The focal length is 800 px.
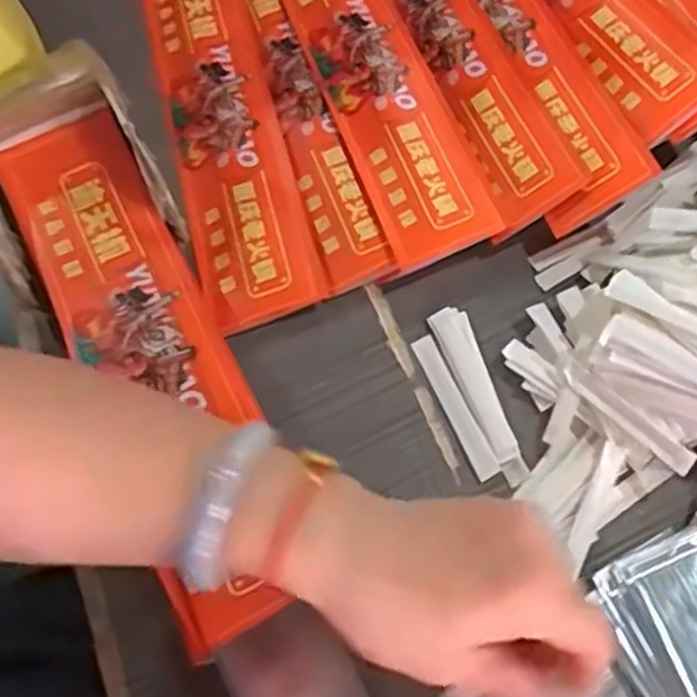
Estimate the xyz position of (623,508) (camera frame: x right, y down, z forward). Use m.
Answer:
(0.151, 0.087, 0.432)

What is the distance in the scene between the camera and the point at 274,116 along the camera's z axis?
553 millimetres

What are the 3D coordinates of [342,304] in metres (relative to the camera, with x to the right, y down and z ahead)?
(-0.002, -0.029, 0.503)

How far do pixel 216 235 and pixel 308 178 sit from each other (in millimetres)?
70

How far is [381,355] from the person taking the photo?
19.14 inches

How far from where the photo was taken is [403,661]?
0.33 metres

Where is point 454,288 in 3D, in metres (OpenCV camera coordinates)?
(0.067, -0.038, 0.492)

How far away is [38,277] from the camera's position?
1.705 ft

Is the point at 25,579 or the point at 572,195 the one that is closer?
the point at 572,195

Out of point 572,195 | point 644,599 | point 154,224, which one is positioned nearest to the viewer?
point 644,599

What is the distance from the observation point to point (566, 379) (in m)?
0.44

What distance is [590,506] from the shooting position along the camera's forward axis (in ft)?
1.42

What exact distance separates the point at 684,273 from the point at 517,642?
0.702ft

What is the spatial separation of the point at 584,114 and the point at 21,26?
35.9 centimetres

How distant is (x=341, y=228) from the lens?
511mm

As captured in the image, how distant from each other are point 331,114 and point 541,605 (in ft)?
1.17

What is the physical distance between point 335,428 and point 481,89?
0.24 metres

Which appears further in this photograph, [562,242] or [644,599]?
[562,242]

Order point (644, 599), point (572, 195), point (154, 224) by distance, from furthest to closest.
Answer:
point (154, 224) → point (572, 195) → point (644, 599)

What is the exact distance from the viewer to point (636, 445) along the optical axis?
1.405ft

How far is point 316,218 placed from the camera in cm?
51.8

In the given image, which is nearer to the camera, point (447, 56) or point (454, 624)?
point (454, 624)

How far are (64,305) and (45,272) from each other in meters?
0.03
